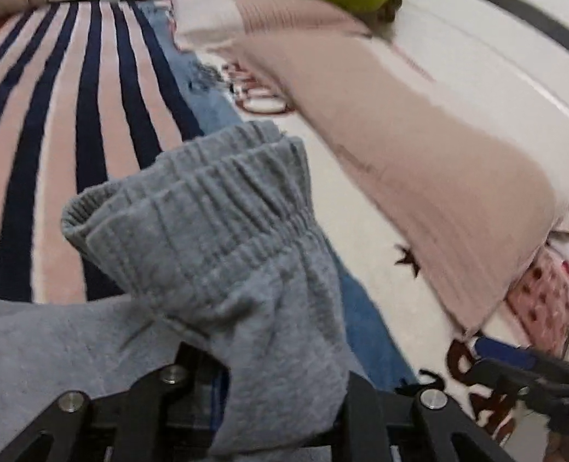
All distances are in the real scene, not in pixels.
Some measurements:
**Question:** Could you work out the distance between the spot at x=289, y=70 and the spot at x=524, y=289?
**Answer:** 506 mm

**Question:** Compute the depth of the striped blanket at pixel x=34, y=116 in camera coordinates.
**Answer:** 320 mm

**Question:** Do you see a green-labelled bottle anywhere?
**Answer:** no

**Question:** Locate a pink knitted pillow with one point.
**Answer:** x=391, y=126

